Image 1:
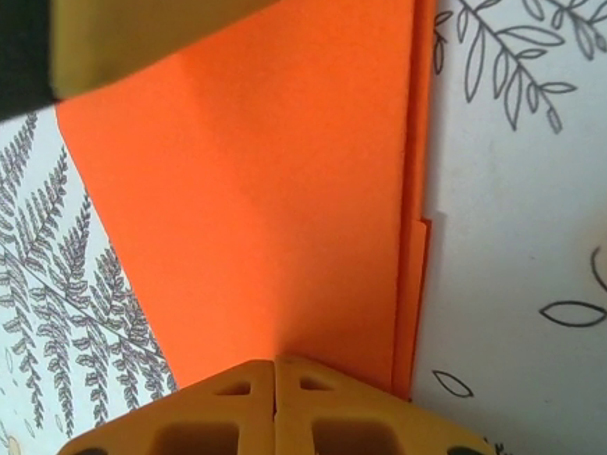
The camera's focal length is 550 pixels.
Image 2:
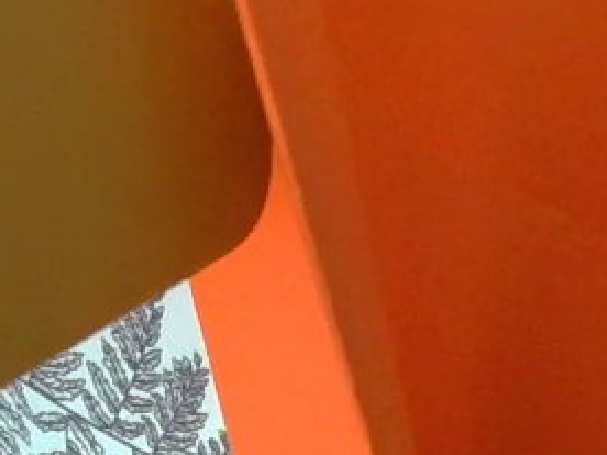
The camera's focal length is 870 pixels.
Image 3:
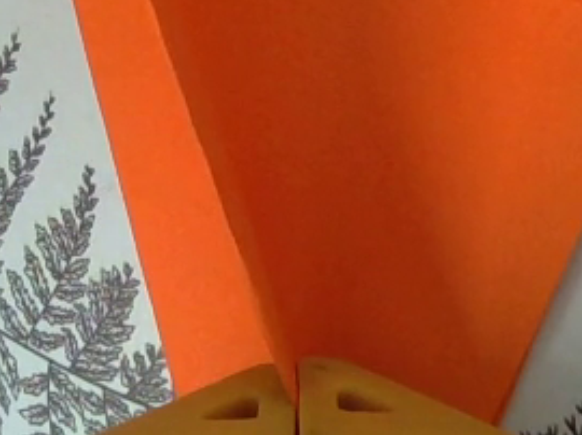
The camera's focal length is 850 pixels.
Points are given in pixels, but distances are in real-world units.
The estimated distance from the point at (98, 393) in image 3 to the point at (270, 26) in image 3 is 5 cm.
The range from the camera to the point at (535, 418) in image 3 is 9 cm.
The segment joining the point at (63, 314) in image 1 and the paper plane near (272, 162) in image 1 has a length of 9 cm.
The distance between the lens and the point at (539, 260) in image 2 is 9 cm.
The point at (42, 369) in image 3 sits 12 cm from the camera.
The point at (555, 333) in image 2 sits 9 cm from the camera.
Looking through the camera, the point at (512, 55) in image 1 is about 6 cm away.
